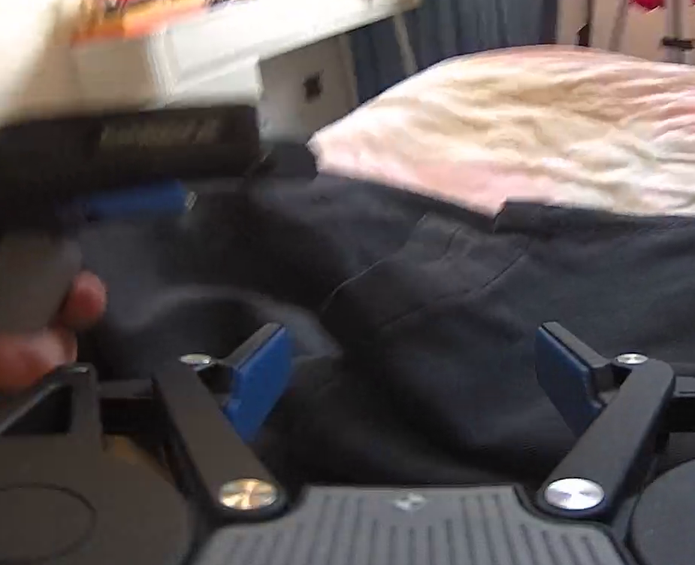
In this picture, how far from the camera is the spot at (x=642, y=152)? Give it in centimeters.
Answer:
48.7 cm from the camera.
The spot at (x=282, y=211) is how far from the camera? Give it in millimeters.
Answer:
I'd estimate 361 mm.
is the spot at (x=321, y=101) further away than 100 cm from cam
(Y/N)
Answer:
Y
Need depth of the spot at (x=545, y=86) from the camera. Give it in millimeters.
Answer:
Roughly 620 mm.
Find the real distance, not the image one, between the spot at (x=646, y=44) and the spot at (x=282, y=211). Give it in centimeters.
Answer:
Approximately 131.5 cm.
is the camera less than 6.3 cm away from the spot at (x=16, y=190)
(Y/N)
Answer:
N
